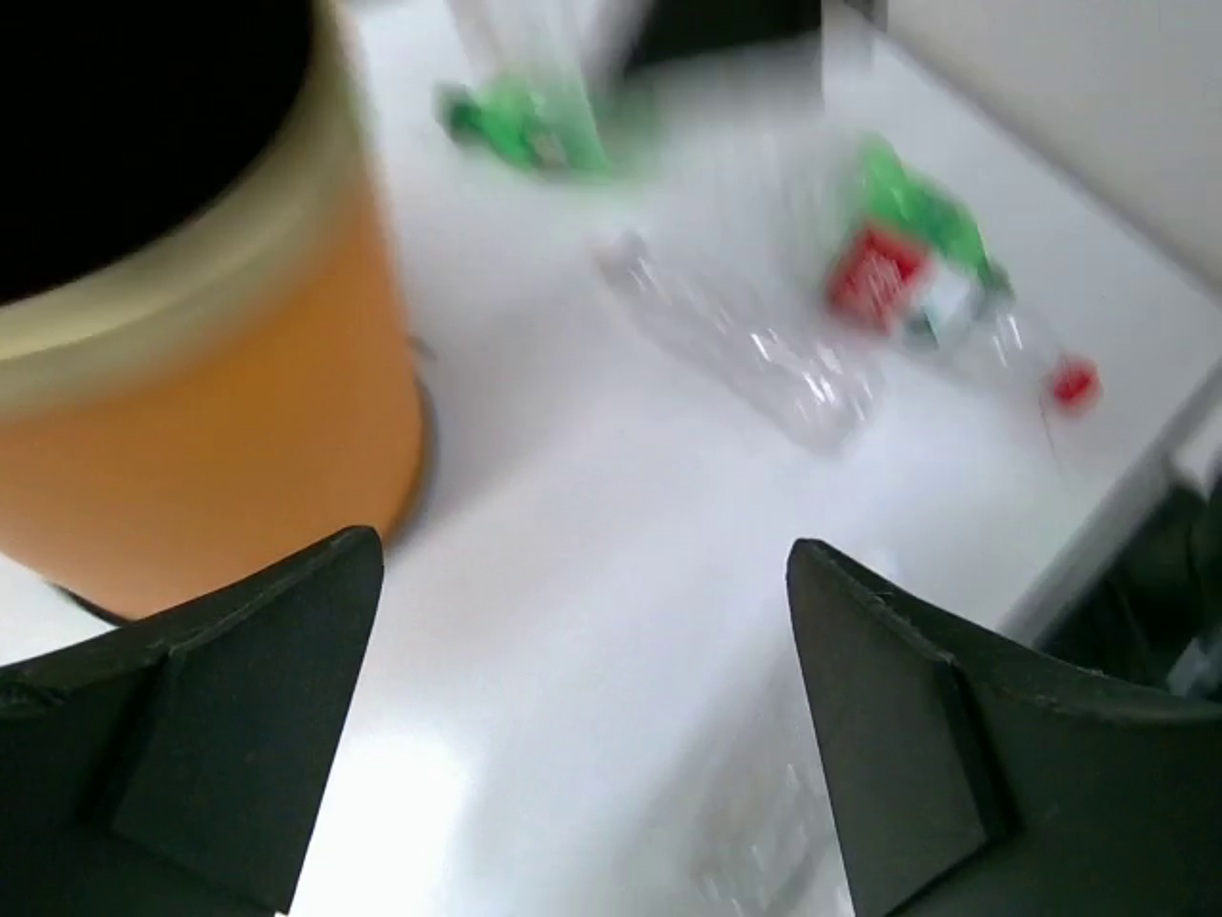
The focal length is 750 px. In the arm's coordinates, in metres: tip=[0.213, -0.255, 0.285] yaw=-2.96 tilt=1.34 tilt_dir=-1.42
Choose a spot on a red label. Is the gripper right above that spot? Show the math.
Red label: at (871, 277)
Going straight down, the gripper lands at: (525, 725)
Offset right in the image: about 0.212 m
Offset up in the image: about 0.286 m
Image right, in the arm's axes = (cos(yaw), sin(yaw)) = (cos(-2.96), sin(-2.96)) = (-0.984, -0.181)
Image up, in the arm's axes = (-sin(yaw), cos(yaw)) = (0.181, -0.984)
Move = offset right * image right + offset up * image up = 0.212 * (-0.984, -0.181) + 0.286 * (0.181, -0.984) = (-0.157, -0.320) m
Goal = tip + move = (0.213, -0.255) + (-0.157, -0.320) = (0.056, -0.575) m
Distance to move = sqrt((-0.157)^2 + (-0.320)^2) = 0.356 m
Lined up (within 0.02 m)? 0.356 >= 0.02, so no
